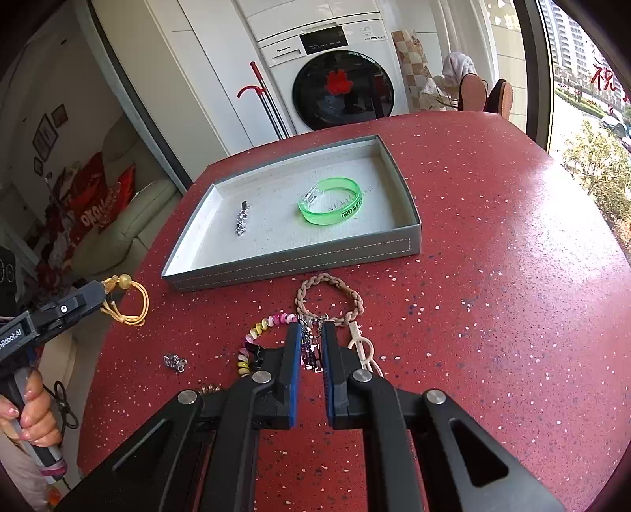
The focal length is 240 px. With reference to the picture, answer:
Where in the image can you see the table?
[493, 315]

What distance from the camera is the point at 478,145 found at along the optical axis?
281 mm

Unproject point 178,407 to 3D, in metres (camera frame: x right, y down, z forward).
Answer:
(-0.042, 0.045, 0.061)

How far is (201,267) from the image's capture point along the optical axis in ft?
0.98

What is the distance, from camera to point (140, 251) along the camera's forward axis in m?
0.91

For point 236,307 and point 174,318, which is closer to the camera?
point 236,307

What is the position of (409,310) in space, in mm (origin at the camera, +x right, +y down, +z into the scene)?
(79, 33, 177)

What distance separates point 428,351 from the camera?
153 millimetres

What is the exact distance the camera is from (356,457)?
123 mm

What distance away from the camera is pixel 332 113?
40.30 inches

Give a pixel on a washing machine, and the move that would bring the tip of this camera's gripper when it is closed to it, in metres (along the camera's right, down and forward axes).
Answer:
(335, 79), offset (0.125, -0.921, 0.740)

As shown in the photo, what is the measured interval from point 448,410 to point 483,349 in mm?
111

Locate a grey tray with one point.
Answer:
(292, 270)

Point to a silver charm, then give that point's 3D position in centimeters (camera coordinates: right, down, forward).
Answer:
(174,361), at (-13.9, 9.6, 21.1)

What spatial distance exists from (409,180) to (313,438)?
0.971 feet

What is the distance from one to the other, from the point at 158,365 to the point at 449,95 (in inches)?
45.06

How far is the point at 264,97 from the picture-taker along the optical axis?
814mm

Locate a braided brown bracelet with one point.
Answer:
(330, 299)

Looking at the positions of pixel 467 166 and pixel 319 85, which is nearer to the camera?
pixel 467 166

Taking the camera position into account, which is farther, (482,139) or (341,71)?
(341,71)

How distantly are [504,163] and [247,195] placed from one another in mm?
408

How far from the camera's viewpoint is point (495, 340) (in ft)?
0.44

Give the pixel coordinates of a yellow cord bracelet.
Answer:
(132, 305)
